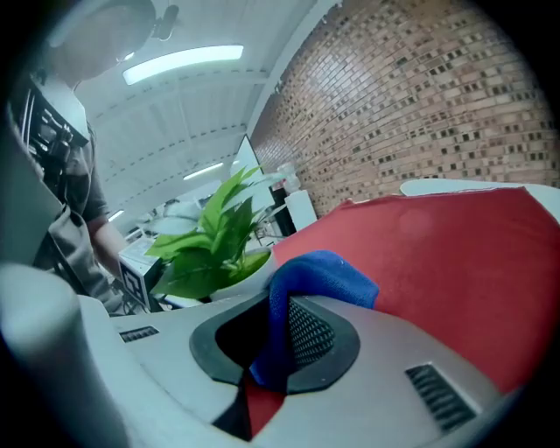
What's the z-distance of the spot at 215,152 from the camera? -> 4.11 m
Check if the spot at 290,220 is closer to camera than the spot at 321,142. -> Nope
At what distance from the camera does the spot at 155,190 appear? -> 4.02 m
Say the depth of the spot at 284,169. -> 2.07 m
